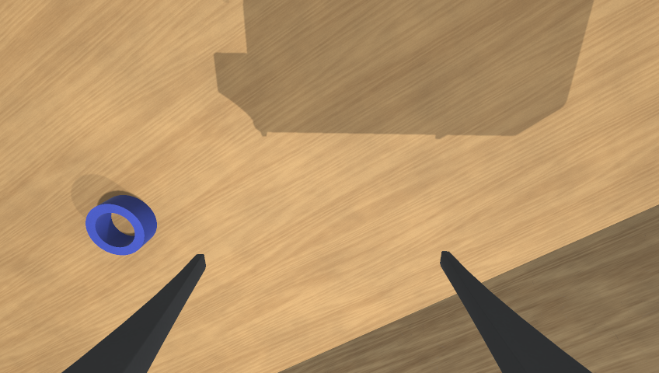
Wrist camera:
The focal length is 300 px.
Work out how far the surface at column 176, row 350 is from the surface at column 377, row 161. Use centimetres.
28.8 cm
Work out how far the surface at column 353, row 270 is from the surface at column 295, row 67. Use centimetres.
18.2 cm
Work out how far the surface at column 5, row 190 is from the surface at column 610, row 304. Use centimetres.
77.6 cm
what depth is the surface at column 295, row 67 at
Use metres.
0.222 m
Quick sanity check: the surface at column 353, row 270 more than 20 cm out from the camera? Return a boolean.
true
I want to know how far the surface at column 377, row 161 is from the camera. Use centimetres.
24.5 cm
